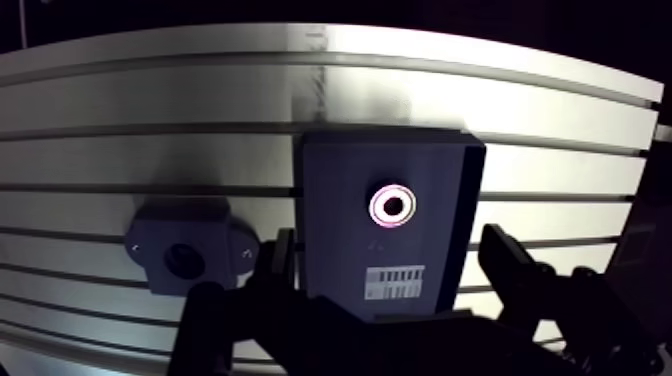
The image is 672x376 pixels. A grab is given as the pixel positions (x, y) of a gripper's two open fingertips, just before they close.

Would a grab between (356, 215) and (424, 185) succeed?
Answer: Yes

